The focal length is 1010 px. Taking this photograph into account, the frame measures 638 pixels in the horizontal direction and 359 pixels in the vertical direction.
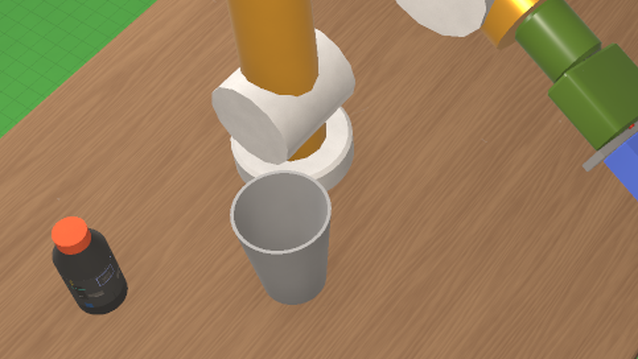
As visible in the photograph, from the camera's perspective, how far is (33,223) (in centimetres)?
100.3

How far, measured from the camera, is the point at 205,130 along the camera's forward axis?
1.055 m

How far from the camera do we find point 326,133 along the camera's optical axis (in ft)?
3.260

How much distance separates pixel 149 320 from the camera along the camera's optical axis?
928mm

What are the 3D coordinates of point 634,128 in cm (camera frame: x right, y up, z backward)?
(21.1, 3.4, -66.5)

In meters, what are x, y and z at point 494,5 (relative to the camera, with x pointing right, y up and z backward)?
(0.118, 0.117, -0.679)

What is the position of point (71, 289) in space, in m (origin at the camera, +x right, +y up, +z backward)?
(-0.218, -0.098, -0.906)

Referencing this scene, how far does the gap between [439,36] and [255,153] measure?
0.897 ft

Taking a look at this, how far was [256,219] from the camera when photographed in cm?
90.3

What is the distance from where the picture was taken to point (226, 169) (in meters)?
1.022

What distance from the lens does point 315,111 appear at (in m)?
0.921

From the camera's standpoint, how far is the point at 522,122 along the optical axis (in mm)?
1026

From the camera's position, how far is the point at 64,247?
2.820 ft
